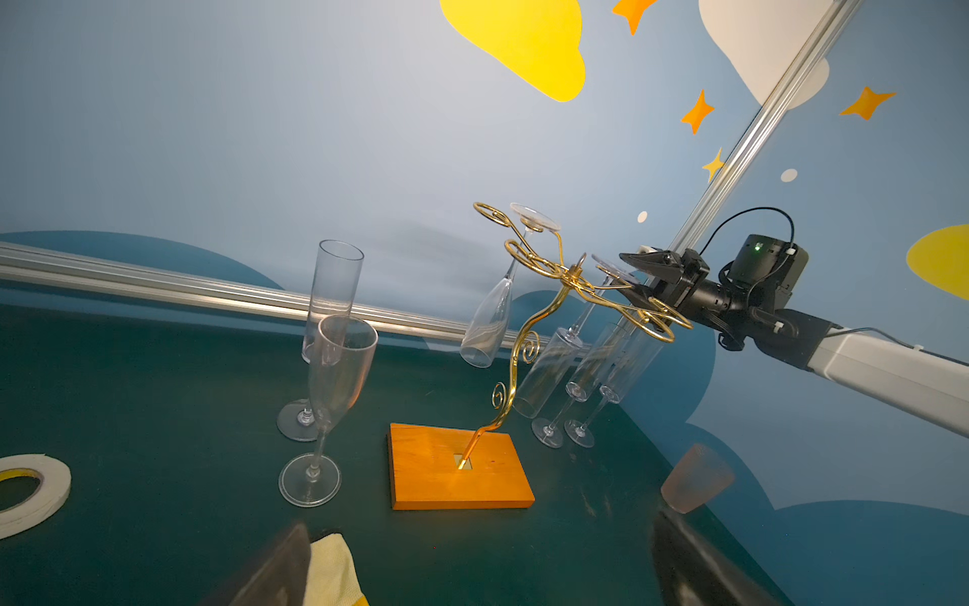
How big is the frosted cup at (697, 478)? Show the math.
Physical size ≈ 12.8 cm
Edges: (669, 507), (720, 456)
Apparent size = √((720 - 669)² + (507 - 456)²) = 72 px
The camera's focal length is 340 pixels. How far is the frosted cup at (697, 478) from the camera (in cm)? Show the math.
Depth = focal length · physical size / apparent size = 340 · 12.8 / 72 = 60.4 cm
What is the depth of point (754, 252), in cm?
42.6
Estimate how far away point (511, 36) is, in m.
0.463
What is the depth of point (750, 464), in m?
0.680
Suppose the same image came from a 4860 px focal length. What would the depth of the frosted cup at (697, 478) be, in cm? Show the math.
Depth = focal length · physical size / apparent size = 4860 · 12.8 / 72 = 864.0 cm
